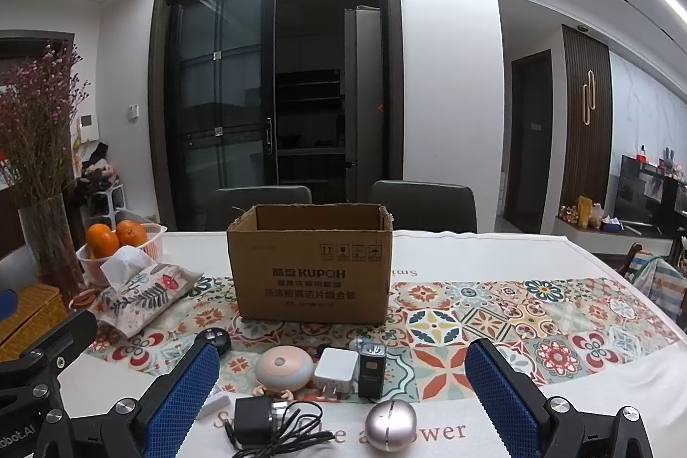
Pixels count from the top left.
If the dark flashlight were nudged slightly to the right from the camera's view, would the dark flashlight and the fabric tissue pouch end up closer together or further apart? further apart
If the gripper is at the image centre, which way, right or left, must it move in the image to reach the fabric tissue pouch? left
